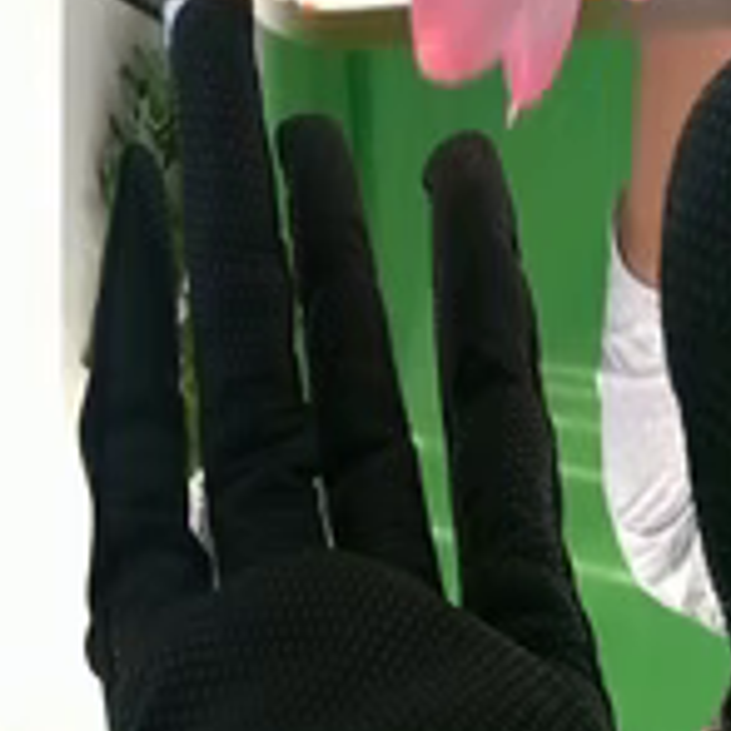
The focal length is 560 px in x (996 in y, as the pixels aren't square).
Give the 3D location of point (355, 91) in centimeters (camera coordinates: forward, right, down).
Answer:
(121.5, -2.3, -33.7)

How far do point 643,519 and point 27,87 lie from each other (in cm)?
210.9

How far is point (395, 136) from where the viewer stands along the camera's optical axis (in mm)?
1194

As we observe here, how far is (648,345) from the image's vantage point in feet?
1.983

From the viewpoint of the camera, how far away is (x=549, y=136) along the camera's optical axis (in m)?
1.140

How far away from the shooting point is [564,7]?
154 millimetres

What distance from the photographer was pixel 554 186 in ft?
3.747

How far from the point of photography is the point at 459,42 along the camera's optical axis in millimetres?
159

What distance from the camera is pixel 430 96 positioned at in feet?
3.824

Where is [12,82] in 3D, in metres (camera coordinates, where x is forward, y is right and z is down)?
(1.960, -1.280, -0.578)

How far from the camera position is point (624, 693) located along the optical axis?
3.817ft

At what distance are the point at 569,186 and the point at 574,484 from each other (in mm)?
340

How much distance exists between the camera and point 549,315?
1162 millimetres

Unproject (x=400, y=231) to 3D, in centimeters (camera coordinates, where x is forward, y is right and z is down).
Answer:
(120.5, 7.3, -16.3)
